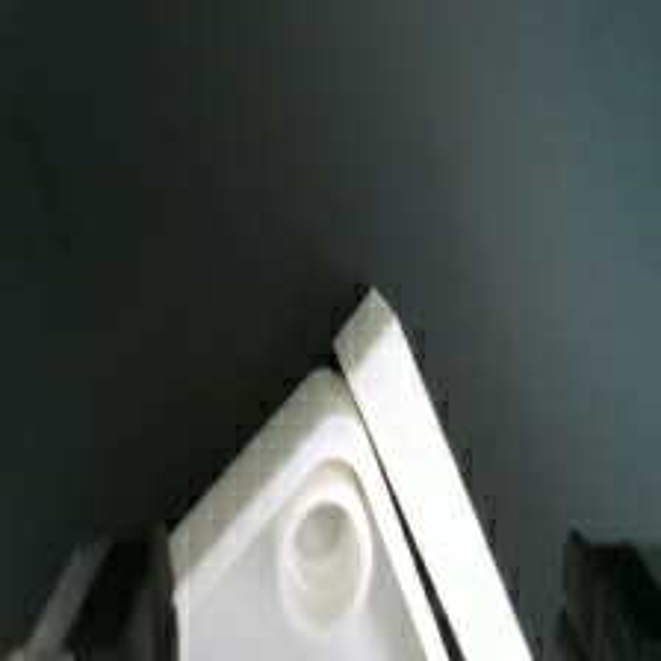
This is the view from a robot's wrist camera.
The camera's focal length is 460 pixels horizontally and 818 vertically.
Operator: How far is the point at x=4, y=237 from where the picture was taken? Give it in cm.
Robot: Around 15.5 centimeters.
Operator: How far is the point at x=249, y=441 from where the picture was taken? Give it in cm.
Robot: Around 17.7 centimeters.
Operator: How far is the point at x=385, y=184 from where the picture was taken? Give it in cm.
Robot: Around 17.5 centimeters.
Operator: How far is the point at x=526, y=125 from where the picture was taken? Give it in cm.
Robot: Around 18.2 centimeters.
Operator: How far is the point at x=408, y=482 from where the picture was taken? Give it in cm.
Robot: Around 16.0 centimeters.
